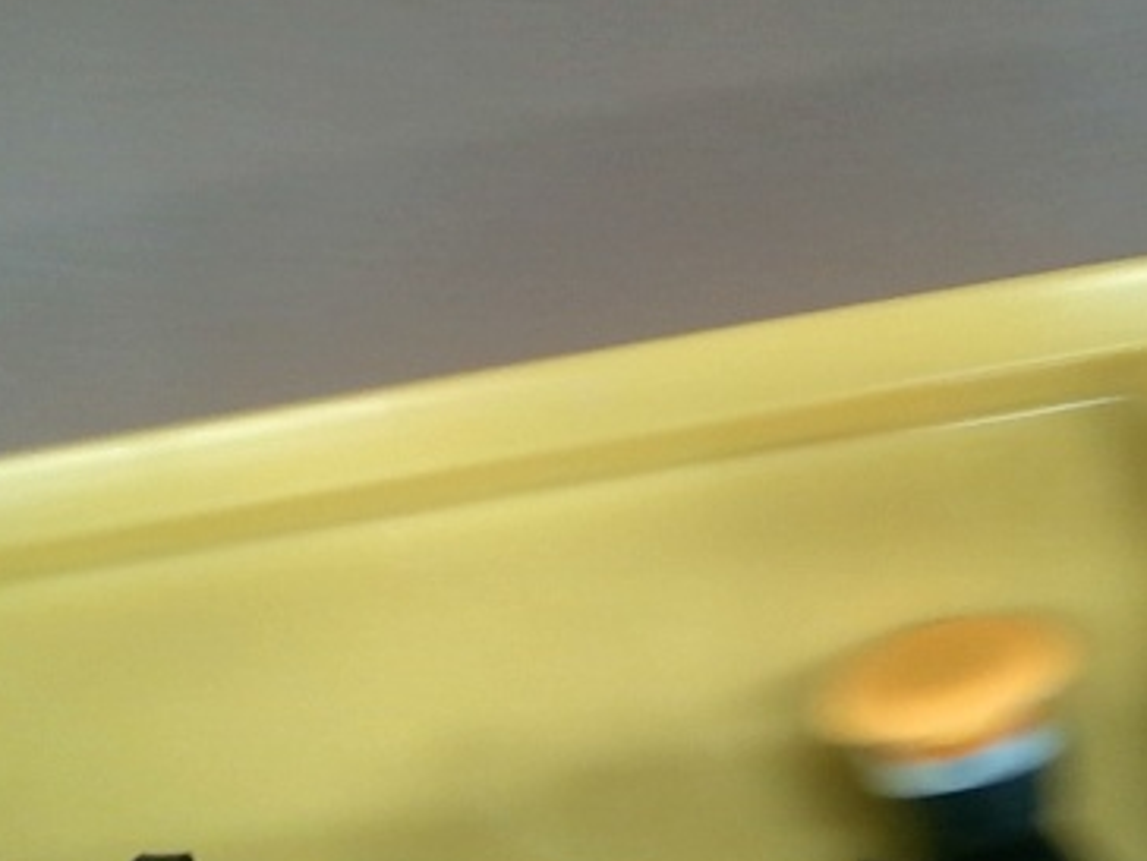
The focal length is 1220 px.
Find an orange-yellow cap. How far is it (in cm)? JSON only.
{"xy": [950, 689], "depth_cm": 20.1}
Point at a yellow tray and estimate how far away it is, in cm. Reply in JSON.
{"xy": [455, 660], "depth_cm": 22.5}
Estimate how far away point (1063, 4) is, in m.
0.212
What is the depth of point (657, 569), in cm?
22.4
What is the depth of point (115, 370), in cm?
21.9
